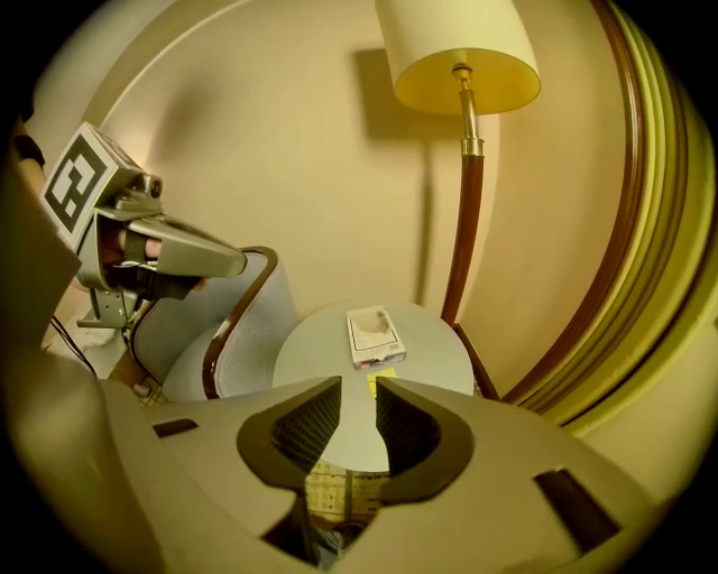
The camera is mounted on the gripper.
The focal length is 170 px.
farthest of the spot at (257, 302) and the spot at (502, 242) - The spot at (502, 242).
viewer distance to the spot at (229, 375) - 0.325 m.
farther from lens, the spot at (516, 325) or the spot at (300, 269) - The spot at (300, 269).
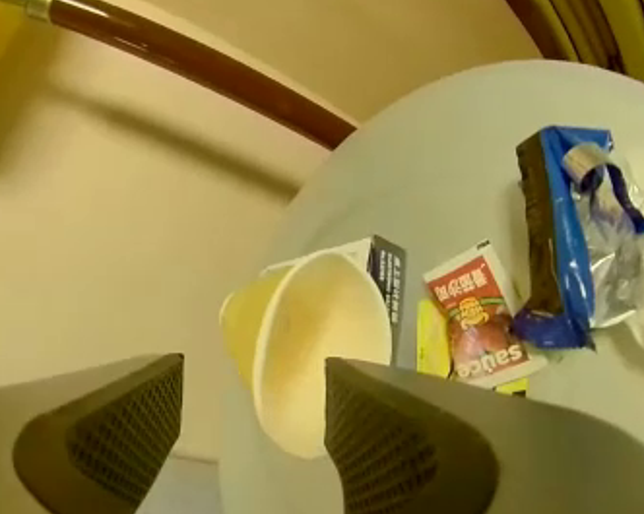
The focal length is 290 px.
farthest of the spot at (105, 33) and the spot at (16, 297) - The spot at (16, 297).
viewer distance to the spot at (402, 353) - 0.201 m.
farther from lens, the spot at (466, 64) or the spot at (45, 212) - The spot at (466, 64).
